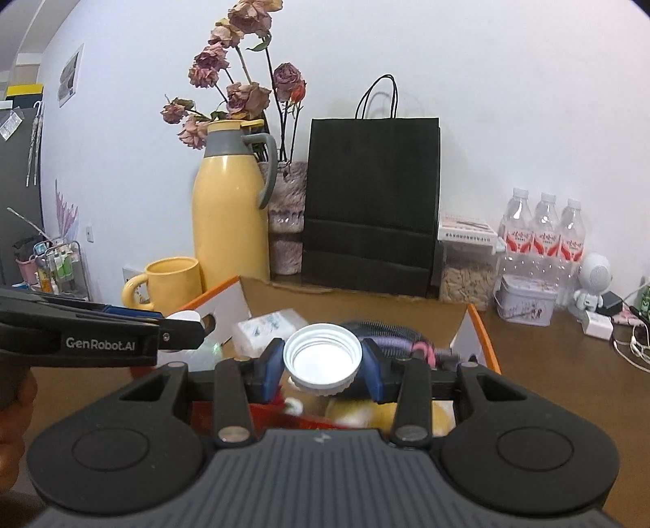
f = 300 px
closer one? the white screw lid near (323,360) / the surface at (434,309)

The white screw lid near (323,360)

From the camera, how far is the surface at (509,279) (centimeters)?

Around 47.3 centimeters

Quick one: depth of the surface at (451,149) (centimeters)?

Around 53.6 centimeters

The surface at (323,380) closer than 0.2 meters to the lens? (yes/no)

Yes

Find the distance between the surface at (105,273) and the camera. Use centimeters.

Around 125.2 centimeters

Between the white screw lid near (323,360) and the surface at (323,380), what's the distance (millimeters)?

Around 13 millimeters

